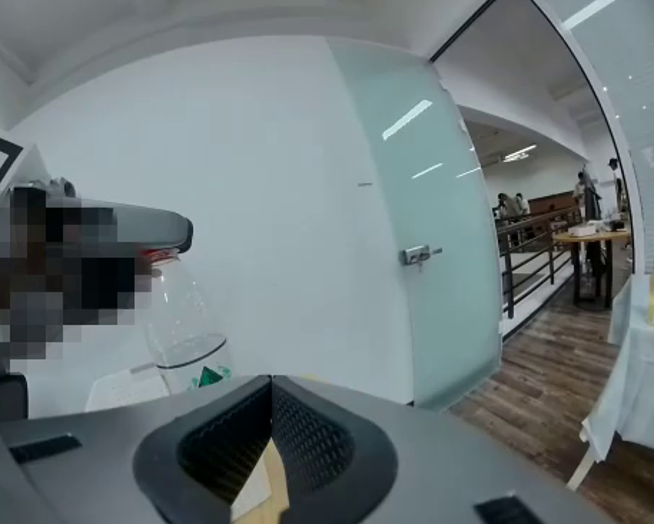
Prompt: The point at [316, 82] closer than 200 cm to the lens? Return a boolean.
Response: True

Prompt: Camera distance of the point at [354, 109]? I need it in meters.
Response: Approximately 1.117 m.

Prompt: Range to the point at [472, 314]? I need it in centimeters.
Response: Approximately 125.4 cm.

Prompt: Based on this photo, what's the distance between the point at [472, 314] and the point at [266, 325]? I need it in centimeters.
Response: Approximately 122.2 cm.

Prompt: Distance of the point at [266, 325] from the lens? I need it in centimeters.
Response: Approximately 93.7 cm.

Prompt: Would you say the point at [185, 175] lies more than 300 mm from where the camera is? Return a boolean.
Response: True

